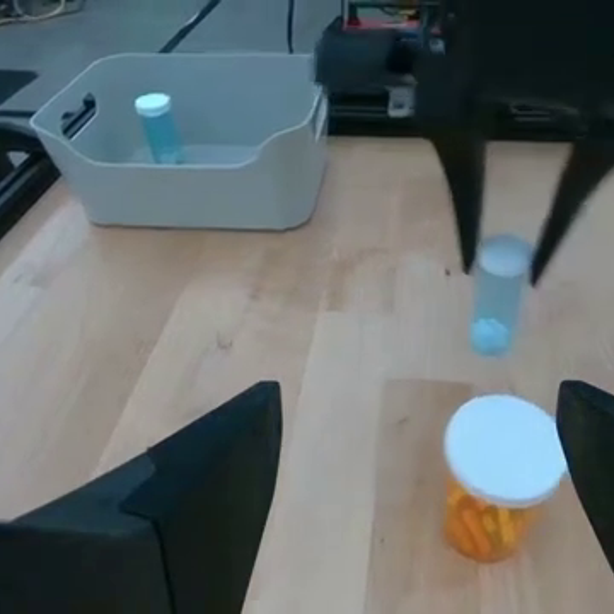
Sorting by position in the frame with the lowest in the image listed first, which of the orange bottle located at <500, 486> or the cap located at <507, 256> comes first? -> the orange bottle
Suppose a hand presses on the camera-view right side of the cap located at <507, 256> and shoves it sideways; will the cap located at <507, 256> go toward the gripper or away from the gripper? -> toward the gripper
